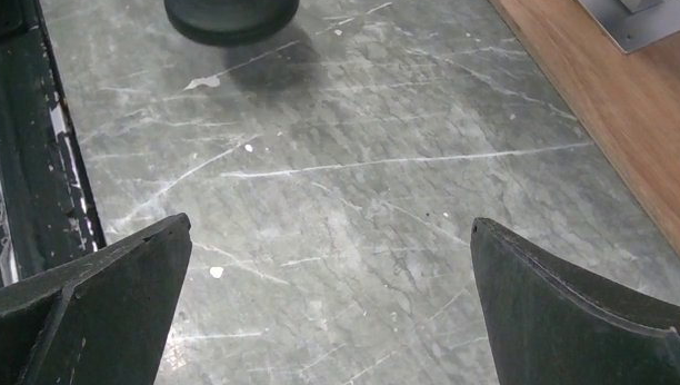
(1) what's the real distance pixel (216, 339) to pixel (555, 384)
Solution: 302mm
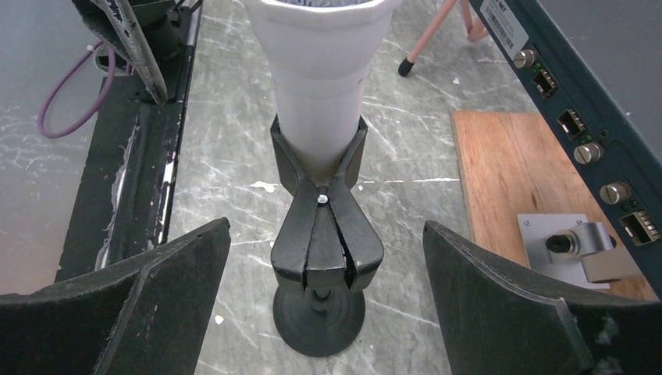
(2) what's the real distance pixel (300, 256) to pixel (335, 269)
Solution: 13mm
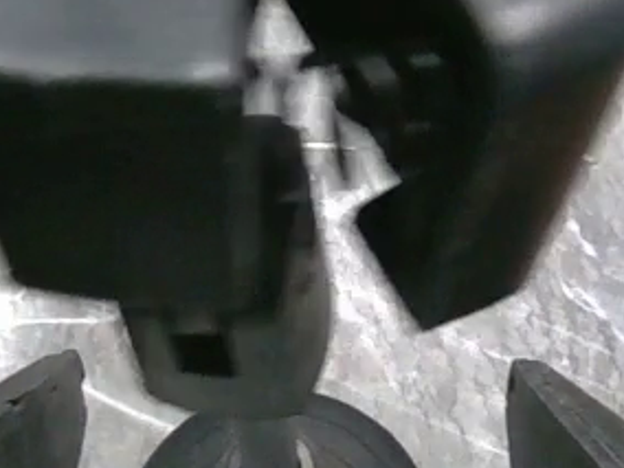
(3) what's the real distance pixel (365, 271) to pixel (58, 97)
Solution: 336mm
